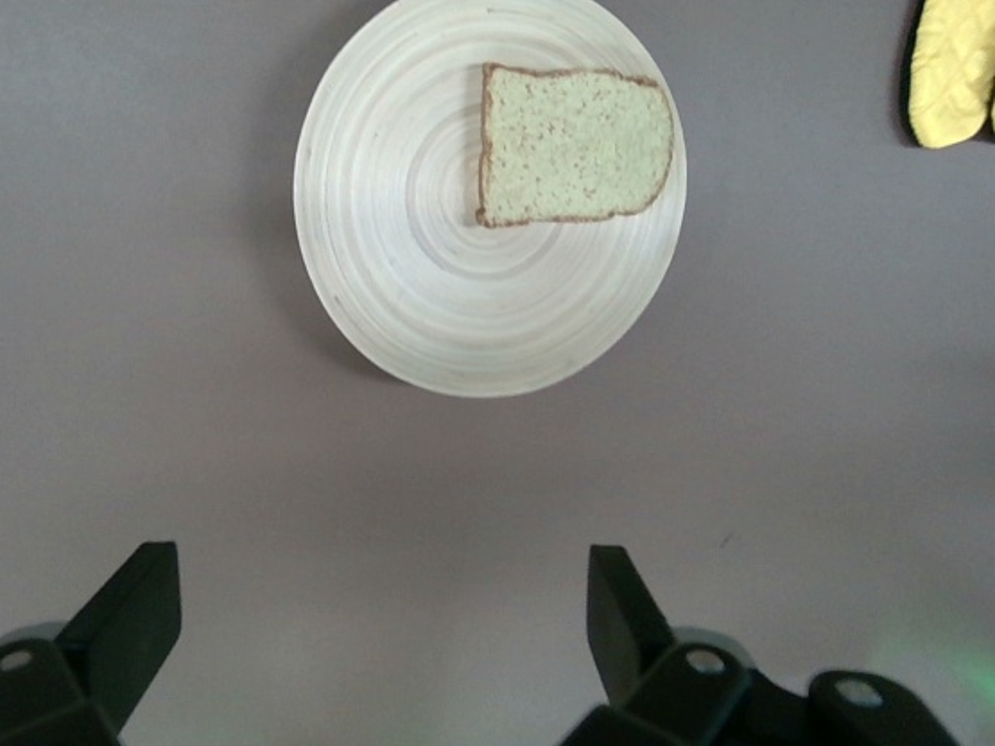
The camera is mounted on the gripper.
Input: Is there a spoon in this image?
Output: No.
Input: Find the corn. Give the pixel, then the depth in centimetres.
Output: No corn in view, so I can't say.
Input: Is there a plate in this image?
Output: Yes.
